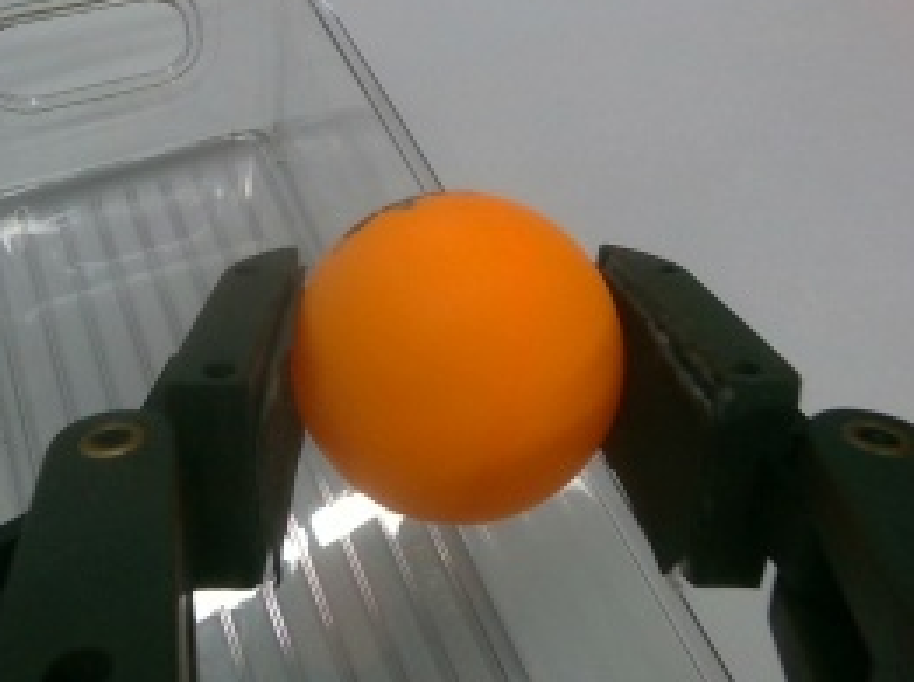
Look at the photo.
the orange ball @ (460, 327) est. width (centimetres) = 3
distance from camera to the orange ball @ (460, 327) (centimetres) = 7
